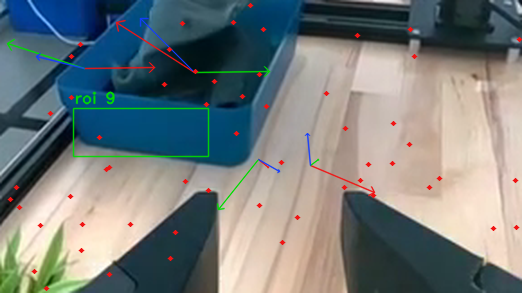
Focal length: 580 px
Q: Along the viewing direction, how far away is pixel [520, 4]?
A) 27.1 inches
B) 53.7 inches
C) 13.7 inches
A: A)
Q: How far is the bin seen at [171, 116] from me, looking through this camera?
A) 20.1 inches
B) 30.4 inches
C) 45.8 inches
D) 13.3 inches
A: A)
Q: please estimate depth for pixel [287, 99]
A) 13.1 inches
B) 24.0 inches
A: B)
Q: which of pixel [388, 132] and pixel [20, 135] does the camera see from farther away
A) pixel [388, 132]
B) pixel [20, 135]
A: B)
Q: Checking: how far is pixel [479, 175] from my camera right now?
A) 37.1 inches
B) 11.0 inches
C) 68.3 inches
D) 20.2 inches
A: D)
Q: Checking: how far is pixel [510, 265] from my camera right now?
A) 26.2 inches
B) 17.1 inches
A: B)
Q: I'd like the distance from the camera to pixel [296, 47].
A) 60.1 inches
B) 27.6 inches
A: B)
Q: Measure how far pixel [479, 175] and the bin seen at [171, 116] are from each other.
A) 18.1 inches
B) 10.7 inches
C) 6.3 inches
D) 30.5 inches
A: B)
